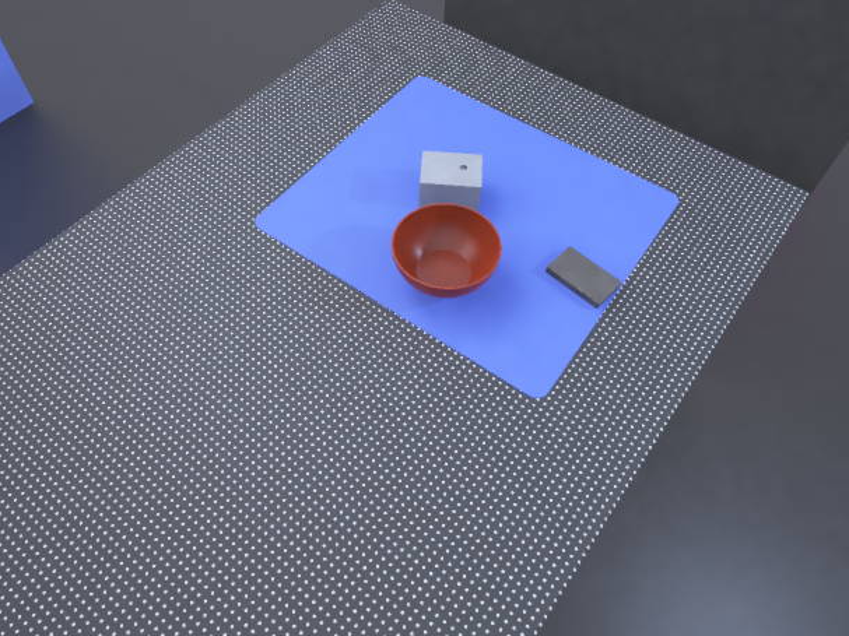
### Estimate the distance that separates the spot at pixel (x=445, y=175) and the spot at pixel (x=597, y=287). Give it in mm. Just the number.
242

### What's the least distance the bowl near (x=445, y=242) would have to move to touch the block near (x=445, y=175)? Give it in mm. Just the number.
41

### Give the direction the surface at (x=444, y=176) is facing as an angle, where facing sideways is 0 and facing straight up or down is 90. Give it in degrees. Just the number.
89

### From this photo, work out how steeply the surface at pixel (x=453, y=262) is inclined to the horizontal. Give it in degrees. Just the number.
0

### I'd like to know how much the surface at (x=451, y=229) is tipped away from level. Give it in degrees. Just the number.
56

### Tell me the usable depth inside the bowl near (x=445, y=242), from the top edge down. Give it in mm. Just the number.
54

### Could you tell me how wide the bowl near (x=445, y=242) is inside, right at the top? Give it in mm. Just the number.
128

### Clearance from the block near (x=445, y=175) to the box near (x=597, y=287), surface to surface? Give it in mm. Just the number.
126

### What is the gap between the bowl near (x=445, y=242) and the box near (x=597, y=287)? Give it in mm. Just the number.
73

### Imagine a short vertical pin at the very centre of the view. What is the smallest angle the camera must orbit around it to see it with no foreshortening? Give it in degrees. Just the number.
57

